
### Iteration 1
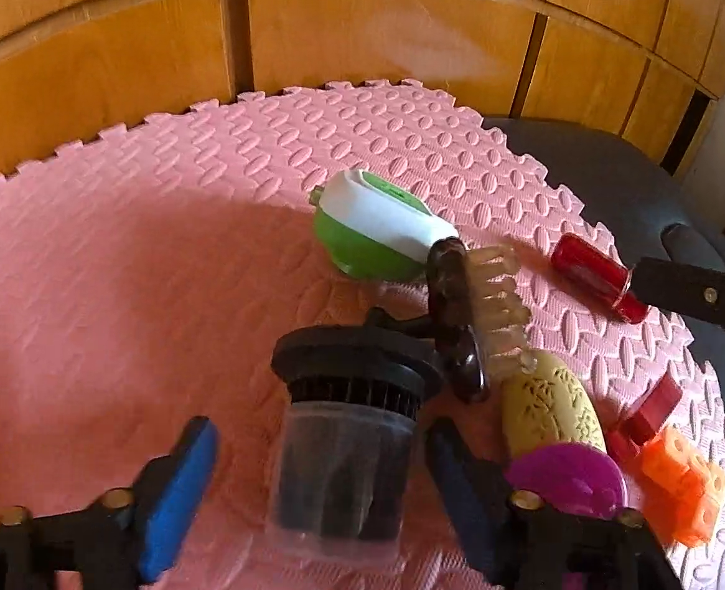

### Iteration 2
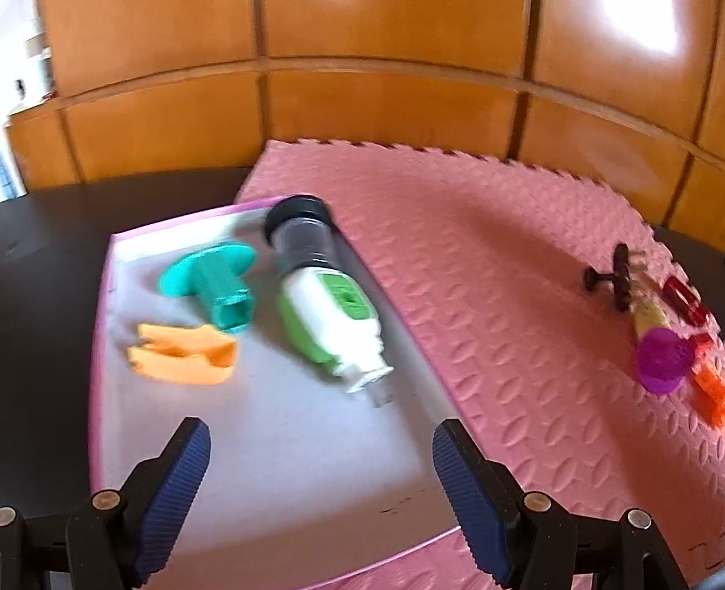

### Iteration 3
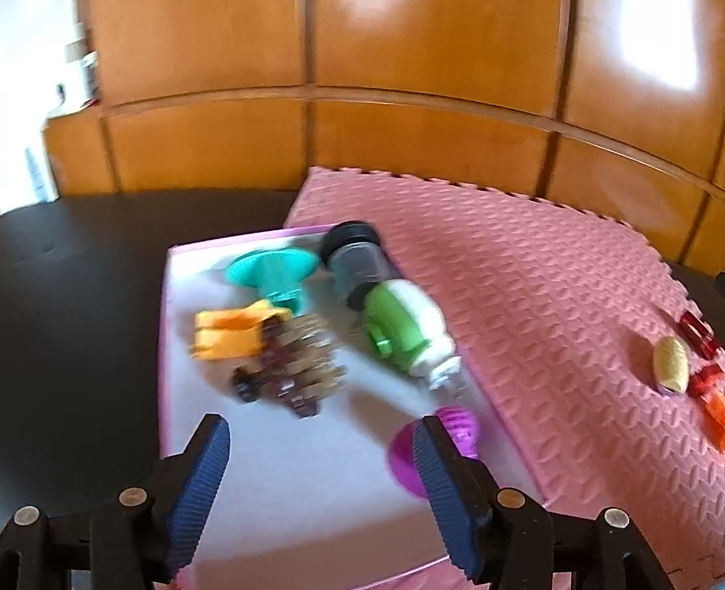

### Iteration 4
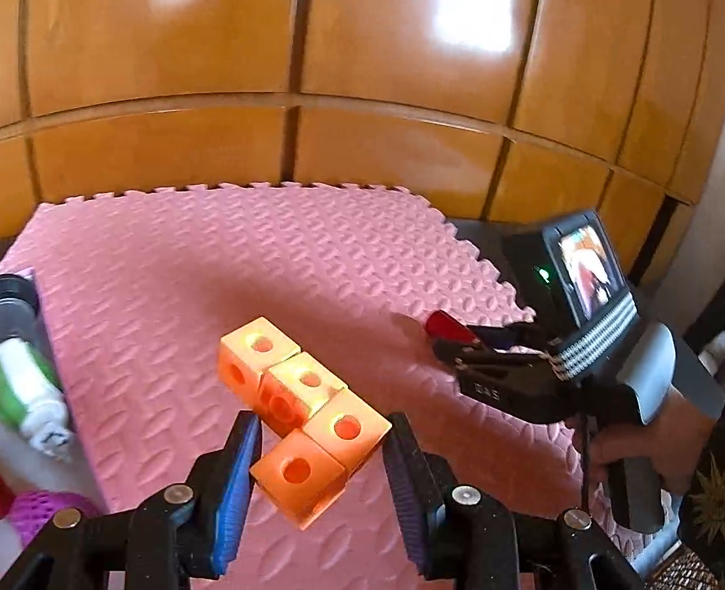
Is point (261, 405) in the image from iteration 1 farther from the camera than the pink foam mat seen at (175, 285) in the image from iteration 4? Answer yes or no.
no
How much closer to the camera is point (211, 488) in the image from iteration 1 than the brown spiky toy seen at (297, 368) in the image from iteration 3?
8 centimetres
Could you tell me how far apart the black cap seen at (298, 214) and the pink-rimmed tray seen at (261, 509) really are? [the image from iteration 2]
about 20 centimetres
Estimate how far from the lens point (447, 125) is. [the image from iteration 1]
about 32 centimetres
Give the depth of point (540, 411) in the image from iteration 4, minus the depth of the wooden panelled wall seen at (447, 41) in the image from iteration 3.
-26 centimetres
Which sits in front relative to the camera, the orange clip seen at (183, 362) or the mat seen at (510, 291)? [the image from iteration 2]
the orange clip
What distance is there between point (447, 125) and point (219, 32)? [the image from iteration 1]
about 22 centimetres
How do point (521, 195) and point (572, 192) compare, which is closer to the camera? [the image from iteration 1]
point (521, 195)
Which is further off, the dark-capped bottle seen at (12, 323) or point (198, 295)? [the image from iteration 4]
point (198, 295)
